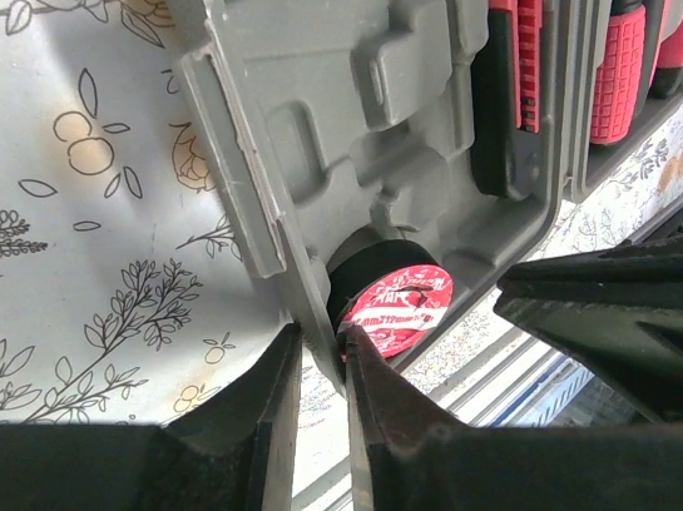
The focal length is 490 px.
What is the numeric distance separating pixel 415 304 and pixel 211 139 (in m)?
0.08

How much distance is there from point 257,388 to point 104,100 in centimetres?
6.5

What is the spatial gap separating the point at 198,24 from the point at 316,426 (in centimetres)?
14.3

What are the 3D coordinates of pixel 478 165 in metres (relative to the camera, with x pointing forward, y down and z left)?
(0.172, -0.031, -0.048)

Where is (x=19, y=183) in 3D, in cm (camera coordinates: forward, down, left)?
(9.1, -1.4, 6.1)

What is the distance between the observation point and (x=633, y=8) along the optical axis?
182mm

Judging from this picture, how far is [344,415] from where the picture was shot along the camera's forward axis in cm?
19.1

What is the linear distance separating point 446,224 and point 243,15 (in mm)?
109

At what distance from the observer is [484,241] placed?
190 mm

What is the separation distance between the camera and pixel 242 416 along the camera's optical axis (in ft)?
0.26

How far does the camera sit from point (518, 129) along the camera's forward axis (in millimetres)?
162

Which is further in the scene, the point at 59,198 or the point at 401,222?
the point at 401,222

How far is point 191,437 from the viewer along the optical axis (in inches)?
2.63

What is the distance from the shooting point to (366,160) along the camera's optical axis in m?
0.14

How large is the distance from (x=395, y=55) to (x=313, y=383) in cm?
10.9

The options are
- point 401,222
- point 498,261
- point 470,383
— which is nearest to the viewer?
point 401,222

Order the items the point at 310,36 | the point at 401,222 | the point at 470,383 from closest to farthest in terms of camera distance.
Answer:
the point at 310,36, the point at 401,222, the point at 470,383

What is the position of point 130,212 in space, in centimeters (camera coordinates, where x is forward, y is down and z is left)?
(10.8, -1.0, 4.7)

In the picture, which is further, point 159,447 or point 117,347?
point 117,347

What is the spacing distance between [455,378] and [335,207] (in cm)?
15.0

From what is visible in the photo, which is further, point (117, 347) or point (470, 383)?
point (470, 383)

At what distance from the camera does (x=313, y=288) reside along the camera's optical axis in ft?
0.40

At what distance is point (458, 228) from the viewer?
18.8 cm
